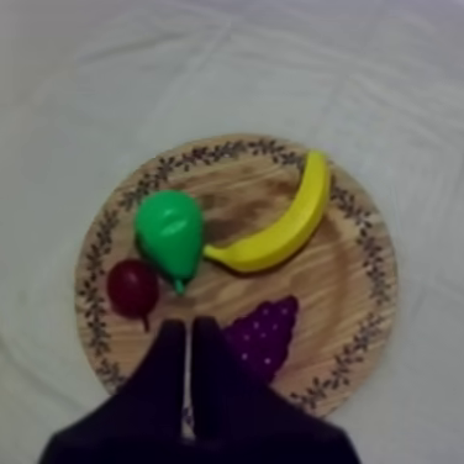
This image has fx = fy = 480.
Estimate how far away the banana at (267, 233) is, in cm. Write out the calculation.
Real size ≈ 13.6 cm
Opposite edges: (230, 267), (330, 178)
Size in the image = √((330 - 230)² + (267 - 178)²) = 134 px
Depth = focal length × real size / size in the image = 480 × 13.6 / 134 = 48.7 cm
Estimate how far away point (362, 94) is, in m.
0.536
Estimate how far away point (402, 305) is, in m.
0.427
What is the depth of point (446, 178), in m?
0.469
